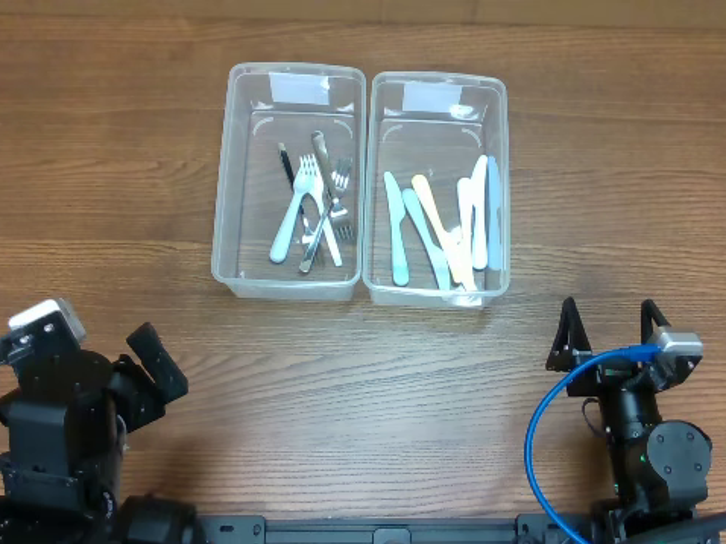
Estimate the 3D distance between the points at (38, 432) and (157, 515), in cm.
29.7
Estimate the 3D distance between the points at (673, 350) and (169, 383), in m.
0.51
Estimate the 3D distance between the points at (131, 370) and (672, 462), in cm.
46.3
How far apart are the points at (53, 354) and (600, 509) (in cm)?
55.1
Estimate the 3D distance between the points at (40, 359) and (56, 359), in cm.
1.0
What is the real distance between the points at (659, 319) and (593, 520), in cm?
22.4
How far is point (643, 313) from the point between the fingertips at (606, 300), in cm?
4.9
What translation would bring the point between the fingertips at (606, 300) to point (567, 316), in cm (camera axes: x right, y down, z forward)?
-4.7, 1.8, -1.5
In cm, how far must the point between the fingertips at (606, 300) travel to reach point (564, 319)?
5.7
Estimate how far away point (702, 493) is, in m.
0.59
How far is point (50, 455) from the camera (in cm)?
43.2
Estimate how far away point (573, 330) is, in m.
0.71
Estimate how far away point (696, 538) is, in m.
0.64
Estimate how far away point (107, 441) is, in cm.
47.0
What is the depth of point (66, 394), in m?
0.43
